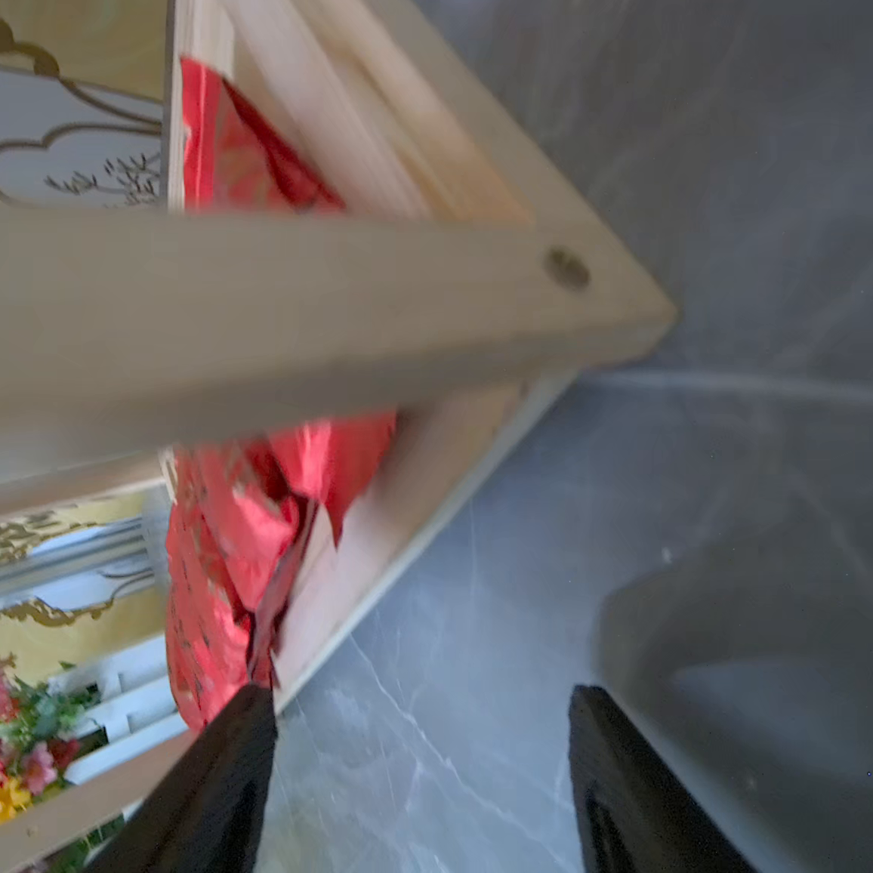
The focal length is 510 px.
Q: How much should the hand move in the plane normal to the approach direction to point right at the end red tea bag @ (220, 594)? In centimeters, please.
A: Move 6.3 centimeters left and 3.4 centimeters down.
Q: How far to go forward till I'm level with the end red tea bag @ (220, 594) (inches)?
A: Approximately 2.5 inches.
